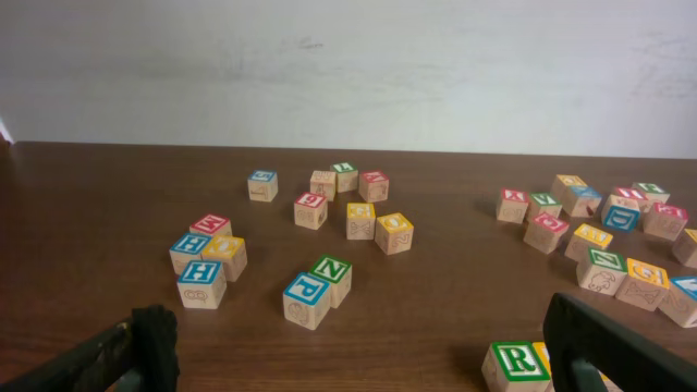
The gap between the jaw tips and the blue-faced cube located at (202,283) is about 23.7 cm.
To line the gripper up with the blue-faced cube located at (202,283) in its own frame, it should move 12.2 cm left and 12.3 cm down.
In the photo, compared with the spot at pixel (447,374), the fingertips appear higher.
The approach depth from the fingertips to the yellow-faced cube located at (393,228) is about 25.3 cm.
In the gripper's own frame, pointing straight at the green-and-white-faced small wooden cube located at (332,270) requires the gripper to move down.
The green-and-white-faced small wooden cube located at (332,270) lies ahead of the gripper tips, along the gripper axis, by 18.3 cm.
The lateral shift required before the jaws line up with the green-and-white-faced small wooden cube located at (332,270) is 1.4 cm left.
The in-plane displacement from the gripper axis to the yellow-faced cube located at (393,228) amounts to 4.8 cm right and 12.4 cm down.
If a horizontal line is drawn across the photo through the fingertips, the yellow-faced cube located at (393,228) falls above it.
